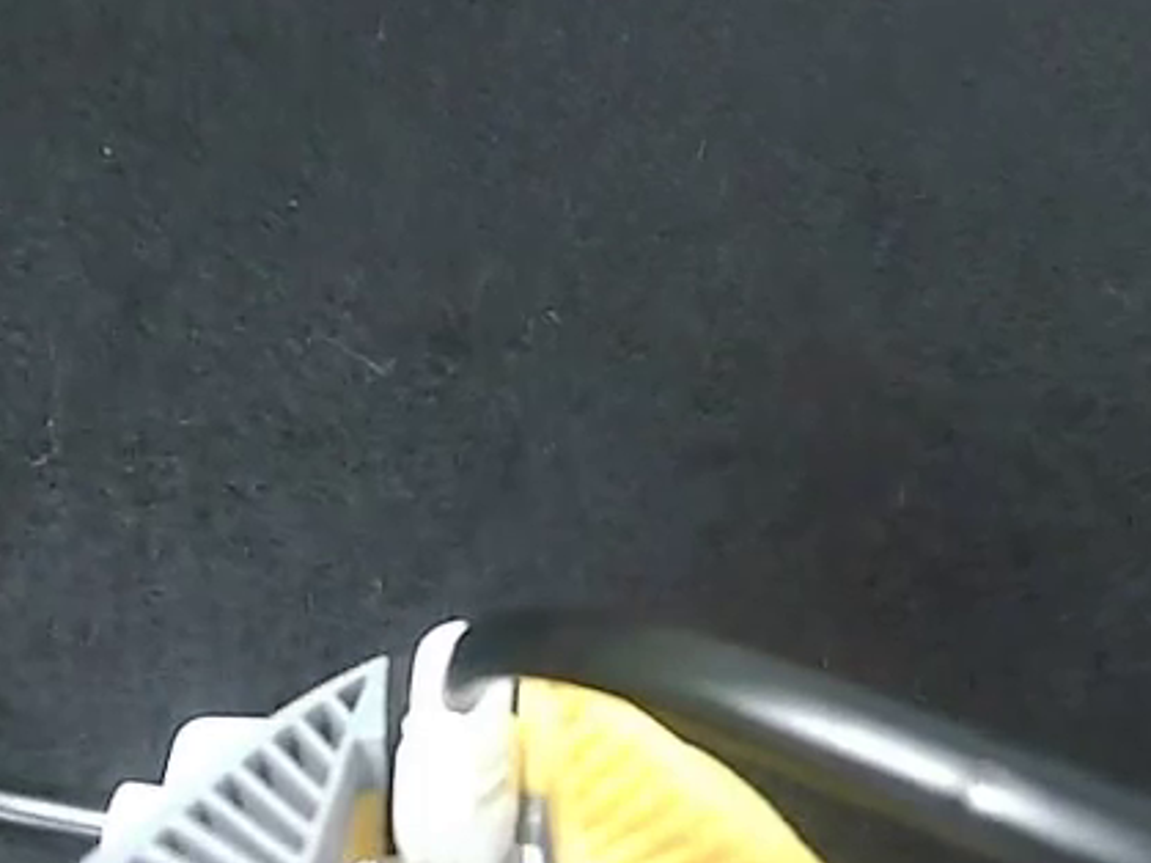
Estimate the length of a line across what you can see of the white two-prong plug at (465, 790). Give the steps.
True size: about 1.2 cm
Opposite edges: (391, 789), (517, 791)
Size in the image = sqrt((517 - 391)^2 + (791 - 789)^2) = 126 px
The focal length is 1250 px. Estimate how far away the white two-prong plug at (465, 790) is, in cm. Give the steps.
Distance from the camera = focal length * true size / size in the image = 1250 * 1.2 / 126 = 11.9 cm
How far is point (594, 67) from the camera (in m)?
0.238
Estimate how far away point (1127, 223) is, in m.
0.240
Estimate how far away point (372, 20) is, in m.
0.235
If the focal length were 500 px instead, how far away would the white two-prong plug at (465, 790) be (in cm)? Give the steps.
Distance from the camera = focal length * true size / size in the image = 500 * 1.2 / 126 = 4.8 cm
